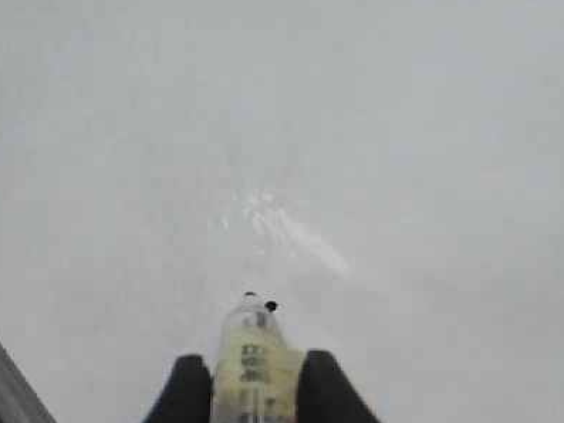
In this photo, does the point at (333, 7) lie less than 60 cm from the point the shot was taken from? Answer: Yep
Which lies at the greater depth: the point at (475, 308) or the point at (73, 395)? Answer: My answer is the point at (73, 395).
Find the depth of the point at (286, 101). Measure in cm. No need to be exact. Answer: 24 cm or so.
Tell me if the point at (240, 149) is nearer to the camera than 50 cm. Answer: Yep
Camera distance of the point at (245, 125) in cm? No need to be exact. Answer: Around 25 cm.
